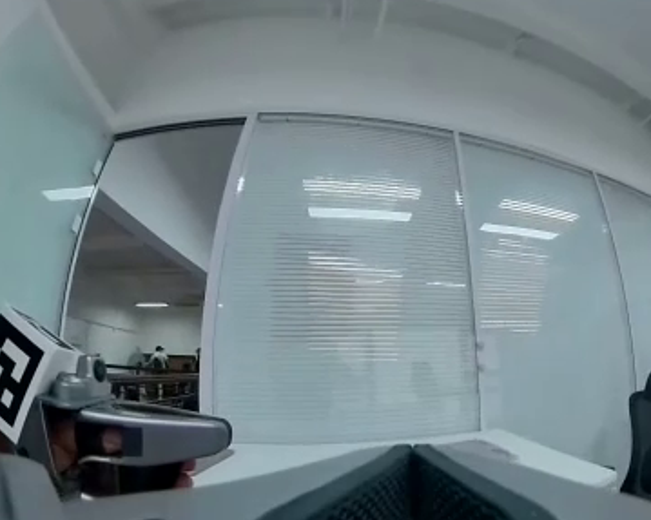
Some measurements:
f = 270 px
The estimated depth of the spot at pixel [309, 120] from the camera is 1483 mm.
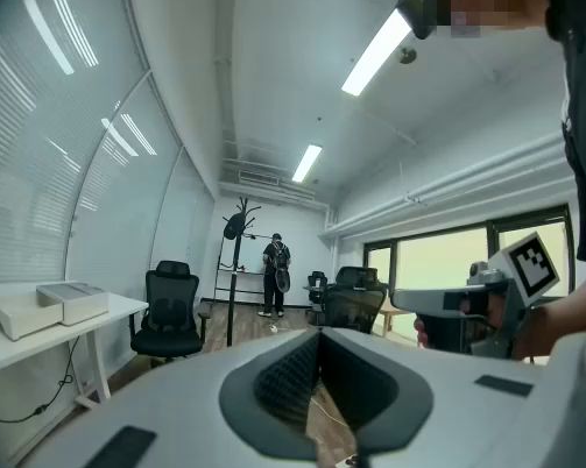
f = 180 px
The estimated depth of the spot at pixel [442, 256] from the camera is 1872 mm.
